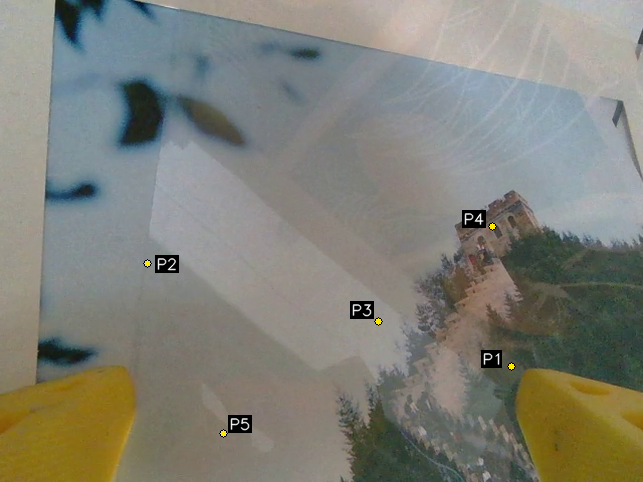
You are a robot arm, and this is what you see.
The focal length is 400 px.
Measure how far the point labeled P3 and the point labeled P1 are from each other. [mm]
57 mm
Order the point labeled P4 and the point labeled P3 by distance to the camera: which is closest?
The point labeled P3
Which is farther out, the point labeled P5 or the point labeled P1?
The point labeled P1
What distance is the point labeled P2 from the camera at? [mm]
105 mm
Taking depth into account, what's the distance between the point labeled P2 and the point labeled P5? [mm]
49 mm
